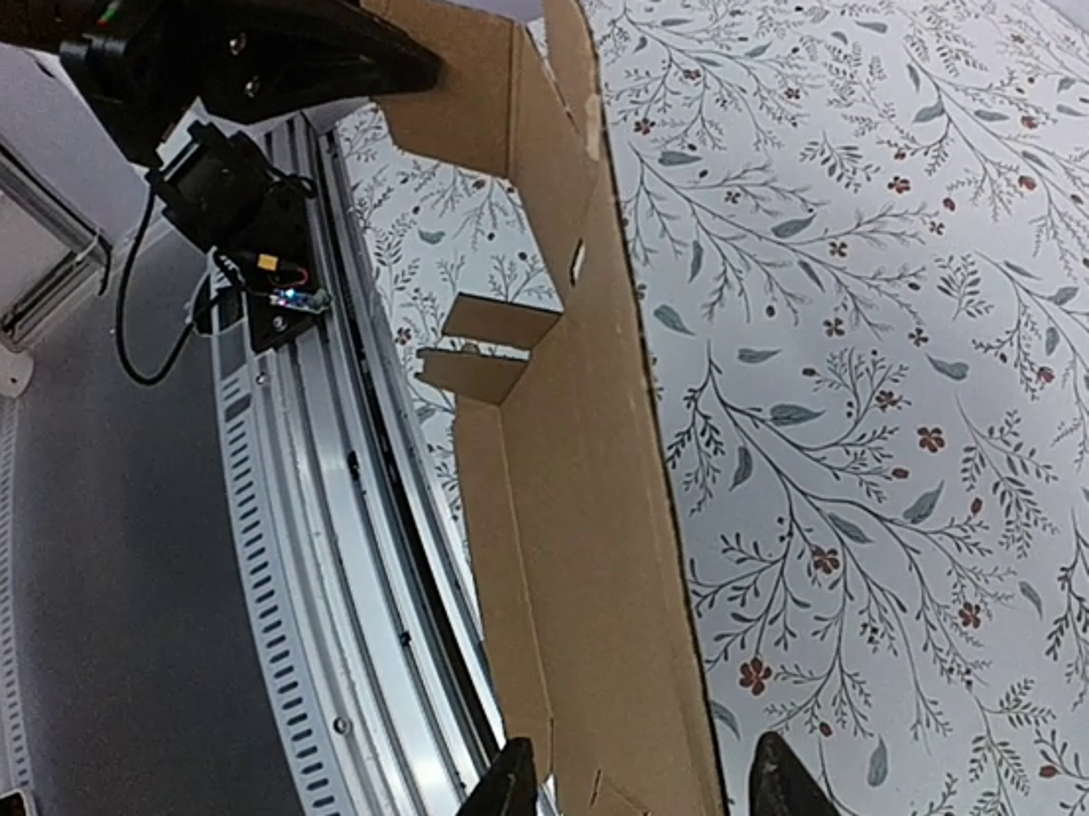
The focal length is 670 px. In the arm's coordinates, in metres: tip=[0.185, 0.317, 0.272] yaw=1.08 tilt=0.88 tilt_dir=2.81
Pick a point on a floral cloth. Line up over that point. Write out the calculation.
Floral cloth: at (948, 272)
Where the gripper would land: (732, 723)
Gap right in the image ≈ 0.166 m
Gap up in the image ≈ 0.266 m
Image right, in the arm's axes = (cos(yaw), sin(yaw)) = (cos(1.08), sin(1.08)) = (0.471, 0.882)
Image up, in the arm's axes = (-sin(yaw), cos(yaw)) = (-0.882, 0.471)
Move = gap right × image right + gap up × image up = 0.166 × (0.471, 0.882) + 0.266 × (-0.882, 0.471) = (-0.156, 0.272) m
Target = tip + move = (0.185, 0.317) + (-0.156, 0.272) = (0.029, 0.589) m
Length of the move = √((-0.156)² + 0.272²) = 0.314 m
Lined up already (within 0.02 m)? 0.314 ≥ 0.02, so no
